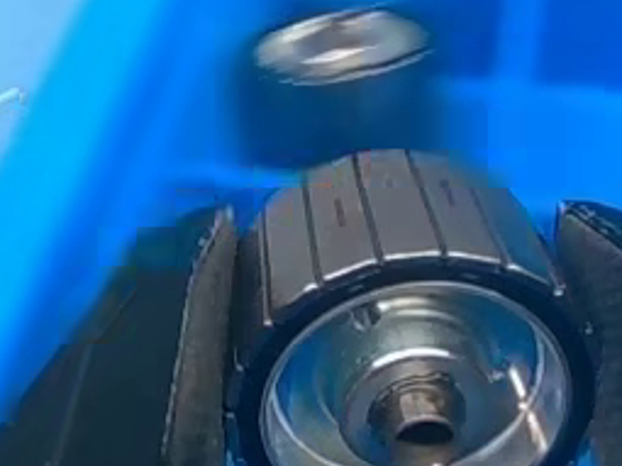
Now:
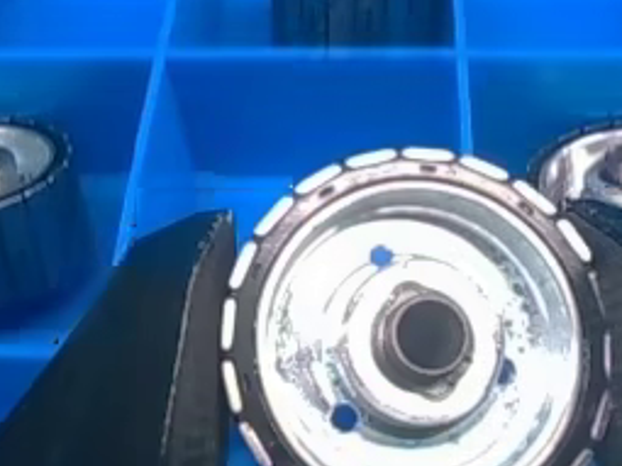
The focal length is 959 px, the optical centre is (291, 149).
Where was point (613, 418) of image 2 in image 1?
on the gripper
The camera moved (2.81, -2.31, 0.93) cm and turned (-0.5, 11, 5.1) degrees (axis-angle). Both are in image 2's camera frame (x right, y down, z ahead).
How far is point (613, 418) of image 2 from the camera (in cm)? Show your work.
Same point in image 1: it moves with the camera, so can't triangulate
Estimated depth ≈ 9.0 cm
